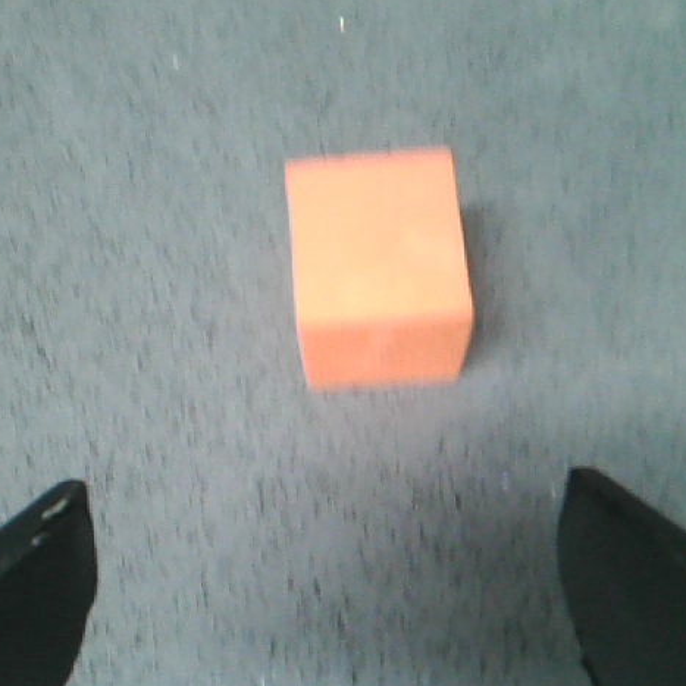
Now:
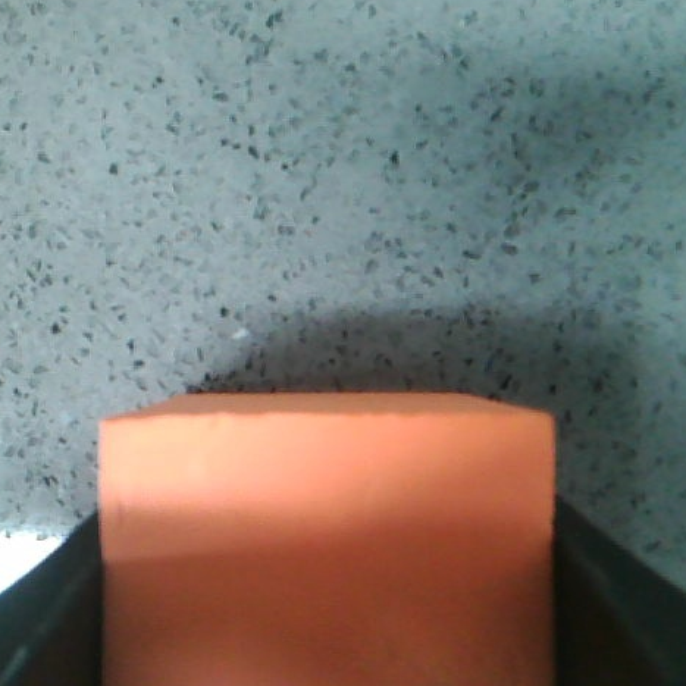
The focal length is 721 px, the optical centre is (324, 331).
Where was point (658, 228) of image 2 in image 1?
[521, 172]
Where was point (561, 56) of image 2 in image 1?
[465, 109]
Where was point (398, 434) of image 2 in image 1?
[387, 162]
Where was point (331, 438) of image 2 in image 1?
[363, 164]
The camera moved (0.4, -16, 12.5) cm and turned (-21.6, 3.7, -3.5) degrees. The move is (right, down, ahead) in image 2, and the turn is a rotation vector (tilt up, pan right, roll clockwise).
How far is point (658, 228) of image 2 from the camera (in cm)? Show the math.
In image 1: (521, 172)
Lens distortion: small
Without the rotation = (521, 172) rotated by (21.6, -3.7, 3.5) degrees = (520, -135)
Disparity in y = -135 - 228 = -363 px
Pixels from centre = -135 - 331 = -466 px
Depth = (focal length * move down - pixels from centre * move ahead) / disparity = (721 * (-16) - (-466) * 12.5) / (-363) = (-11536 - (-5825)) / (-363) = -5711 / (-363) = 15.7 cm
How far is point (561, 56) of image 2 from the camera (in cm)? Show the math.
In image 1: (465, 109)
Lens distortion: small
Without the rotation = (465, 109) rotated by (21.6, -3.7, 3.5) degrees = (468, -230)
Disparity in y = -230 - 56 = -286 px
Pixels from centre = -230 - 331 = -561 px
Depth = (focal length * move down - pixels from centre * move ahead) / disparity = (721 * (-16) - (-561) * 12.5) / (-286) = (-11536 - (-7012.5)) / (-286) = -4523.5 / (-286) = 15.8 cm
